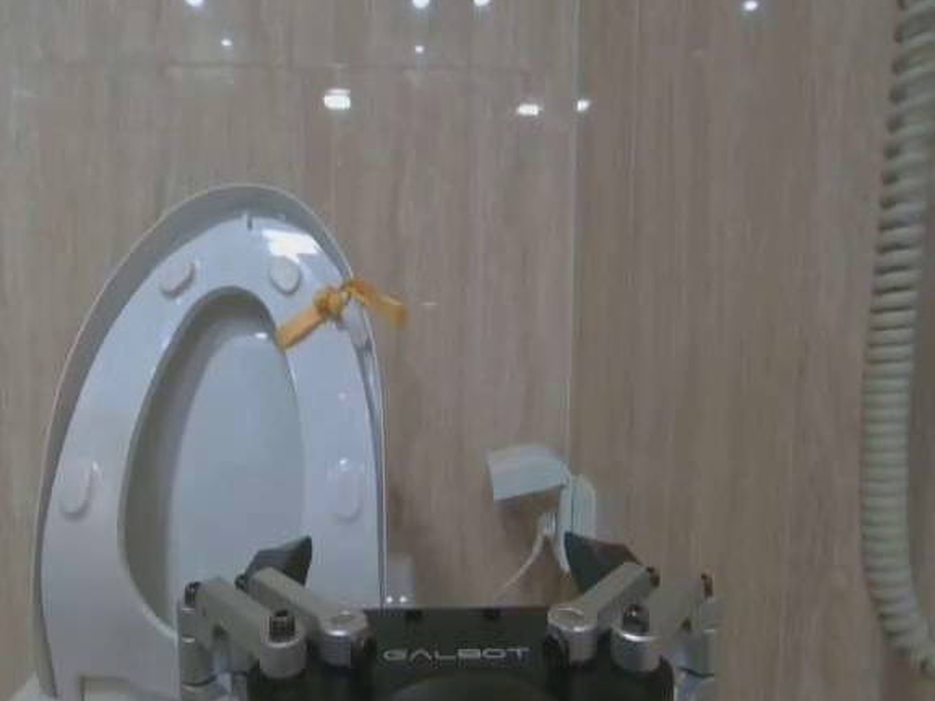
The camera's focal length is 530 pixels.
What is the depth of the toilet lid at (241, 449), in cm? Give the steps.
Real size: about 38.3 cm
Opposite edges: (47, 449), (380, 449)
Apparent size = 380 - 47 = 333 px
Distance = focal length * real size / apparent size = 530 * 38.3 / 333 = 61.0 cm
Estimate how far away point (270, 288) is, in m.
0.624
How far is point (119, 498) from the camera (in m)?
0.571
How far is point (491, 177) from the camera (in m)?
0.906
